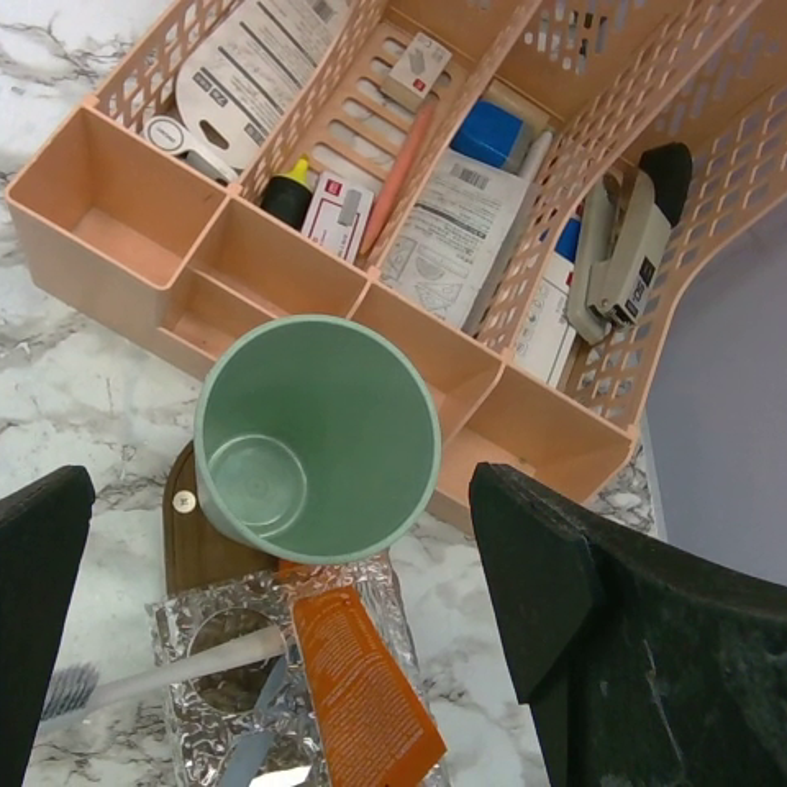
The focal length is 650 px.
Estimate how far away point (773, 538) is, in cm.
39.5
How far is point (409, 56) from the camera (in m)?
0.46
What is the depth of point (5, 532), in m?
0.10
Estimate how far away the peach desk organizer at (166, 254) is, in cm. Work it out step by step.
Actual span ≈ 37.5 cm
Edges: (28, 263), (704, 263)
Span in pixels = 704 − 28 = 676 px
Depth = focal length × actual span ÷ span in pixels = 650 × 37.5 ÷ 676 = 36.1 cm
